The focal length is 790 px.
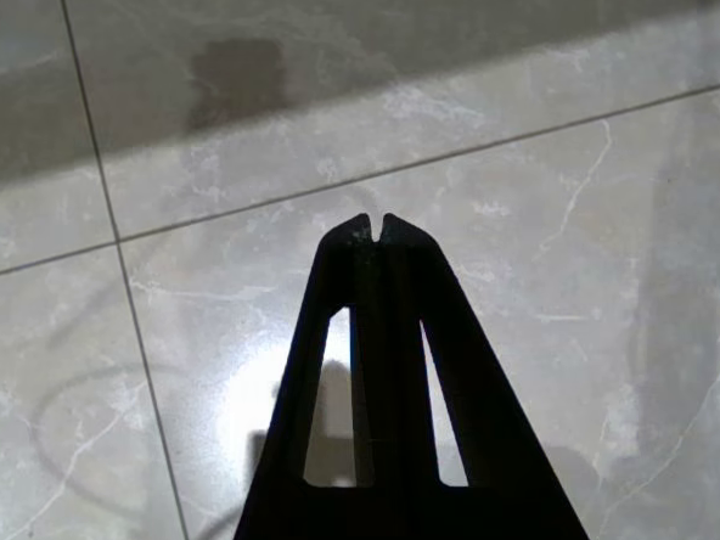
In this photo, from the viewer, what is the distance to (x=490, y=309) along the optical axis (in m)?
0.692

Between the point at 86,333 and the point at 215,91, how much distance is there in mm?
243

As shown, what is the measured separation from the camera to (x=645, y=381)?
0.689 meters

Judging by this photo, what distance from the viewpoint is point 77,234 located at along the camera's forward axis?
0.681m

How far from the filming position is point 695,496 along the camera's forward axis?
673 millimetres

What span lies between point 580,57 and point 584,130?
70 millimetres

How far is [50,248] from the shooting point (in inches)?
26.61

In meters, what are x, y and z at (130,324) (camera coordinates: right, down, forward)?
(-0.196, 0.046, 0.668)

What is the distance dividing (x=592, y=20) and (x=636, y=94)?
0.081m

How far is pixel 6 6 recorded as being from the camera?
0.720m

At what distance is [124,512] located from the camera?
2.092 ft

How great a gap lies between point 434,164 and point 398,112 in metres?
0.058

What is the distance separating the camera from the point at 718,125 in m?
0.739

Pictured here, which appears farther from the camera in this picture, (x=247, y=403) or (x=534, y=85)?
(x=534, y=85)

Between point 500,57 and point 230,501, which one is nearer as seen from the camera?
point 230,501

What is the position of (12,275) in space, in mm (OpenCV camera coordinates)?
(-300, 5, 669)

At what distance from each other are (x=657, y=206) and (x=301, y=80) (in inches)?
13.16

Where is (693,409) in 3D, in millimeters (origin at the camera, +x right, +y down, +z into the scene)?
(278, 117, 687)

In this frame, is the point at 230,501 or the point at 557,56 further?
the point at 557,56

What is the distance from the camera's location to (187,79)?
28.21 inches

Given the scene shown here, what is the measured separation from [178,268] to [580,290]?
34.7 cm
